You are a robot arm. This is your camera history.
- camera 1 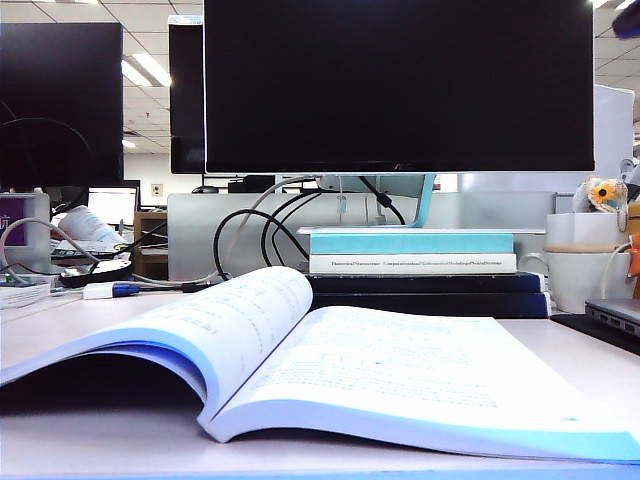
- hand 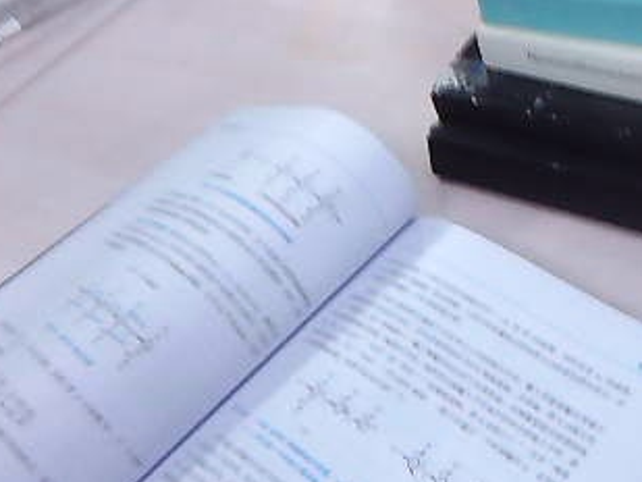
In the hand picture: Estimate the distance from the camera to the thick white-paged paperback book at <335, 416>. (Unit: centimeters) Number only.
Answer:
37.1
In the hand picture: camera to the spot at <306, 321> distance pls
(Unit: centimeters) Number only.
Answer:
41.1
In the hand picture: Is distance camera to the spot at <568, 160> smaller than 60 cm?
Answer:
Yes
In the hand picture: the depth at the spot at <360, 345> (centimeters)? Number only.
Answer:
39.1
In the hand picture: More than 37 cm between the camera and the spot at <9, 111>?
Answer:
Yes
